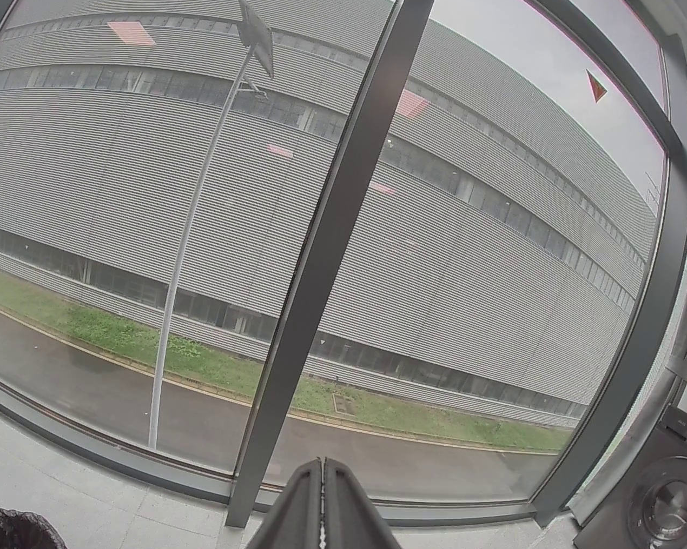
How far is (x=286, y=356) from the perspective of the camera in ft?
1.78

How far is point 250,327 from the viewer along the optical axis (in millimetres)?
685

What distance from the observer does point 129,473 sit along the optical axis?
58.8cm

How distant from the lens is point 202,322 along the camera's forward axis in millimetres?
666

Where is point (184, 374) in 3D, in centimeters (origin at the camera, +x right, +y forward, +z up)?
(-44.2, 67.2, -27.1)

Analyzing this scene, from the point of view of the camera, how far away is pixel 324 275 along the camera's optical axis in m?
0.54

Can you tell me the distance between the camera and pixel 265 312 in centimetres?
68.7

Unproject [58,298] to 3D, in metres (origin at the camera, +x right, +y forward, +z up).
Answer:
(-0.831, 0.582, -0.038)

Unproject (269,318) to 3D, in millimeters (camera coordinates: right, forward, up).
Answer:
(-188, 690, -110)

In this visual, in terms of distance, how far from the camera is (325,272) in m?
0.54

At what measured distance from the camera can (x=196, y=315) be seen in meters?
0.66

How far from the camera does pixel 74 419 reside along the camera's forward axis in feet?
2.02
